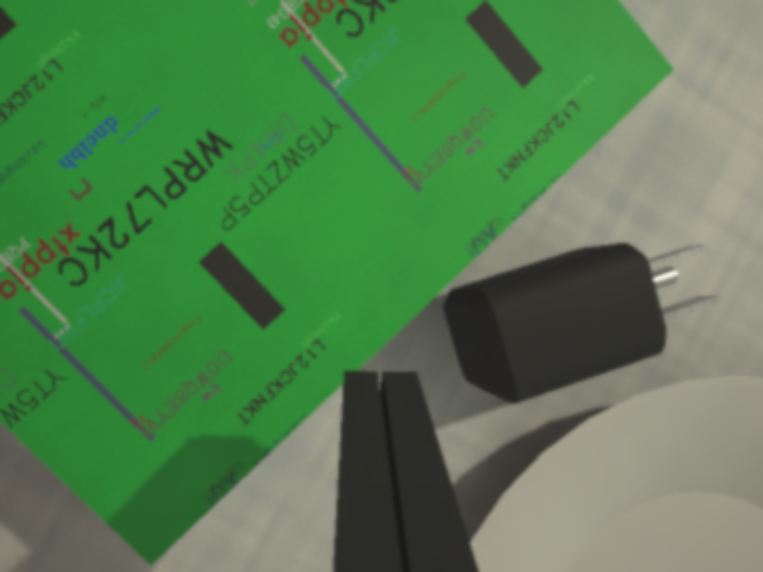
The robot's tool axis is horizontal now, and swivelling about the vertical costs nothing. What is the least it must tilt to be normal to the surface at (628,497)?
approximately 64 degrees
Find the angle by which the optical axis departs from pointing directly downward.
approximately 11 degrees
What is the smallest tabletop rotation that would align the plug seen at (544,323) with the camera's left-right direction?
approximately 17 degrees
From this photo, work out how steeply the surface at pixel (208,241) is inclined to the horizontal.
approximately 0 degrees
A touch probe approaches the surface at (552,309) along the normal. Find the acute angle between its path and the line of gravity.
approximately 0 degrees
